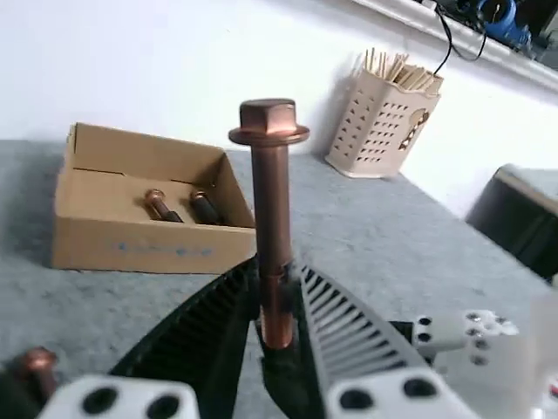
- depth check: the point at (260, 13) vs the point at (350, 40), which is farther
A) the point at (260, 13) B) the point at (350, 40)
- B
- Does the point at (296, 73) fall at a range of less than 28 cm from the camera?
A) No B) Yes
- A
- Is the point at (333, 88) more remote from the camera than the point at (52, 166)?
A) No B) Yes
- B
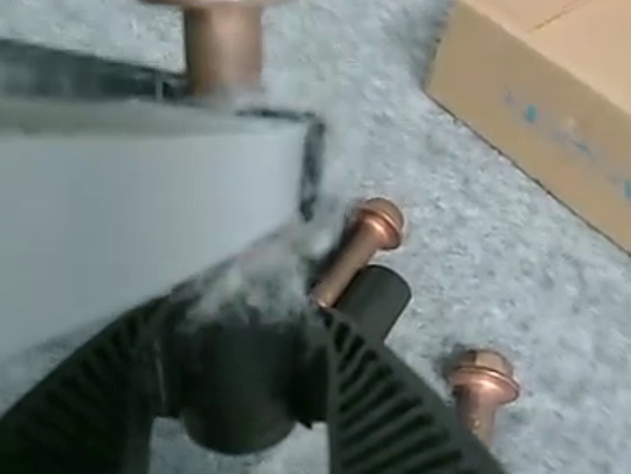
- depth check: the point at (297, 319) vs the point at (98, 178), which is farther
A) the point at (297, 319) B) the point at (98, 178)
- A
- Does the point at (11, 253) fall at a range of less than 3.8 cm from the camera?
A) No B) Yes
- A
- Is the point at (597, 251) more remote from the camera than the point at (176, 263)?
A) No B) Yes
- B
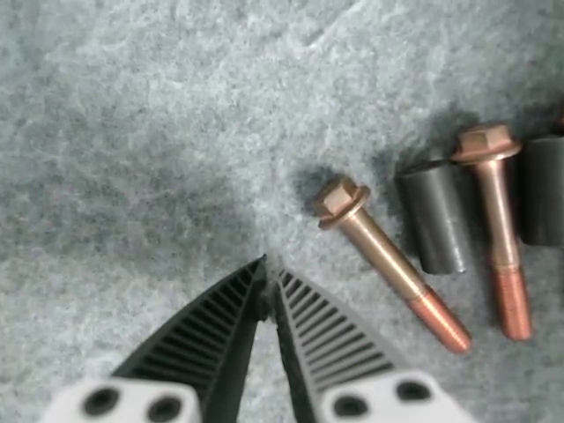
- Does the point at (94, 76) fall at a range of less than 8 cm from the camera?
A) Yes B) No
- B
